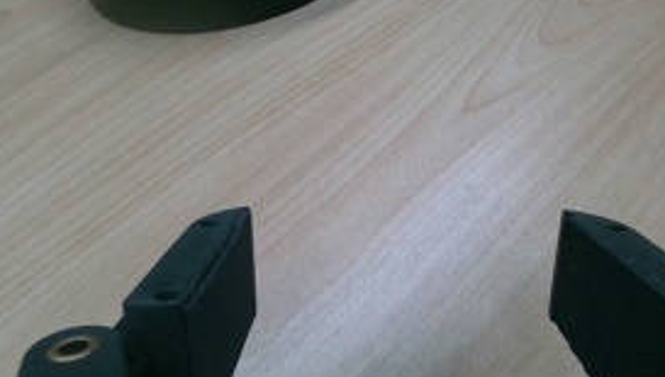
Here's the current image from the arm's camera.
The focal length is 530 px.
Tell which is farther away: the surface at 595,149 or the surface at 656,15.
=> The surface at 656,15
Tell which is farther away: the surface at 369,273 or the surface at 293,144.
=> The surface at 293,144
Tell which is farther away: the surface at 215,69 or the surface at 517,105.
=> The surface at 215,69
